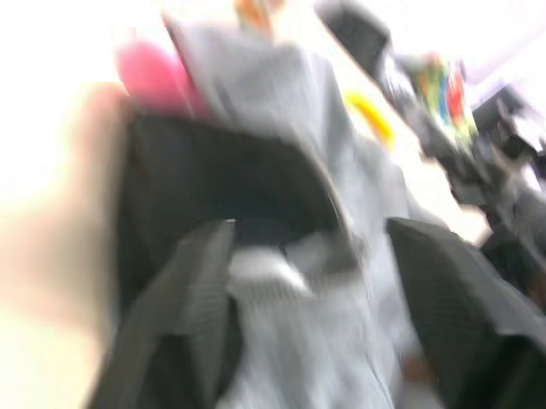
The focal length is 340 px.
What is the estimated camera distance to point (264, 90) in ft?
0.892

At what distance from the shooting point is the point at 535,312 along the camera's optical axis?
6.2 centimetres

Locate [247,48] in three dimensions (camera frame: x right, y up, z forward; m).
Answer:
(-0.021, 0.129, 0.273)

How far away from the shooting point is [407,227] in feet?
0.295

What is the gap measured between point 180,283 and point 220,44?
244 millimetres

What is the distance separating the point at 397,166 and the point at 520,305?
1.113 feet

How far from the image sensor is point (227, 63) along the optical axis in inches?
10.32

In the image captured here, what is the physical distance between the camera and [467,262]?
0.235ft

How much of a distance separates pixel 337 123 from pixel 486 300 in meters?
0.284

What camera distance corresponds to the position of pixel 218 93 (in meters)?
0.253

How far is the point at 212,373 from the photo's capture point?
6.9 cm

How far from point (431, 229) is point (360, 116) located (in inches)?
20.52

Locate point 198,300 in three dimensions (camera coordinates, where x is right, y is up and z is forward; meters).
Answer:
(-0.015, -0.019, 0.066)

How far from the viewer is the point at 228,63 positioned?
263 millimetres

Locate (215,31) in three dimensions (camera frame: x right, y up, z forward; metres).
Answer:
(-0.046, 0.141, 0.268)

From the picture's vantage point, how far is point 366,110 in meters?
0.610

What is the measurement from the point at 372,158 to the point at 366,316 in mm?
224

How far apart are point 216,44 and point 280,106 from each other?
7.0 cm
